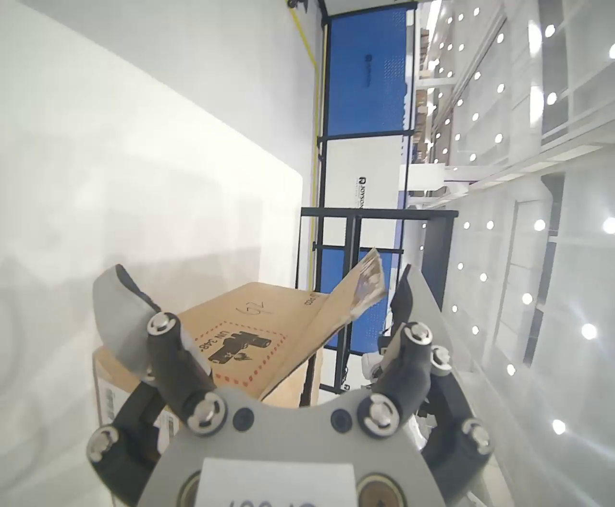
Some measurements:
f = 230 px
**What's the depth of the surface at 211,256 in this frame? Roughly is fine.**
34 centimetres

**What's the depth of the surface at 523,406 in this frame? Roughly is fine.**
384 centimetres

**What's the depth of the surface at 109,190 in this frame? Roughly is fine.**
19 centimetres

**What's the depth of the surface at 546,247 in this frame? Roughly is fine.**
386 centimetres

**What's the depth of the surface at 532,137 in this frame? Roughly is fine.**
356 centimetres

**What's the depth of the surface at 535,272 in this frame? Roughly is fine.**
404 centimetres

